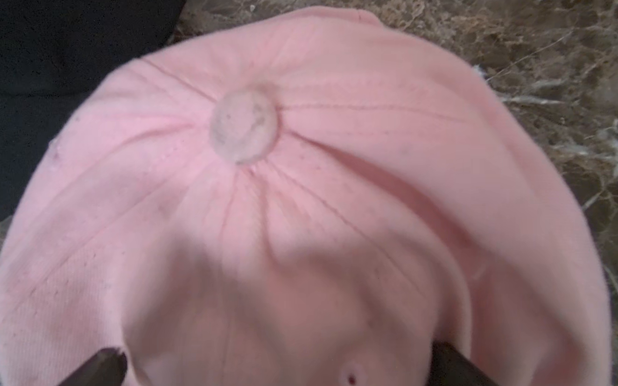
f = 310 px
- What's the depth to point (321, 76), in centimetres? Digits only.
= 8.5
- What's the depth to point (271, 157), in centimetres? Digits only.
= 8.2
- What's the depth to point (372, 148), in centimetres? Digits only.
= 8.3
- What's the depth to point (220, 227), in centimetres? Digits only.
= 7.9
- What's the depth to point (139, 83), in centimetres? Digits only.
= 8.5
- What's the depth to point (25, 108), in centimetres? Digits only.
= 14.0
- Give me the direct distance from point (25, 108) to point (220, 227). Give it in centimetres. Digits only.
= 14.1
